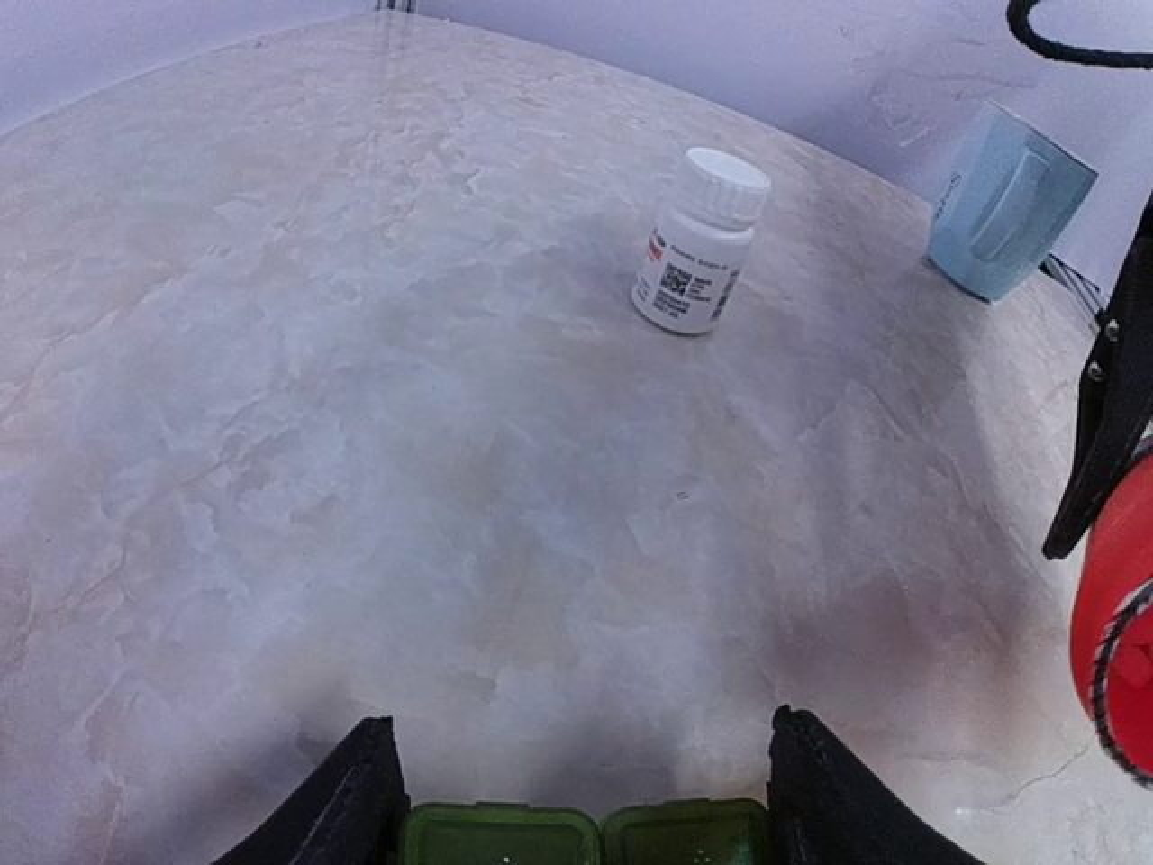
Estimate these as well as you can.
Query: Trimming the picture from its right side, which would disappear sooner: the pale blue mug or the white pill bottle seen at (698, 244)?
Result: the pale blue mug
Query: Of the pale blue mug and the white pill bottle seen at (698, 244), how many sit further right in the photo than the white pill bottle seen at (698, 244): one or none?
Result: one
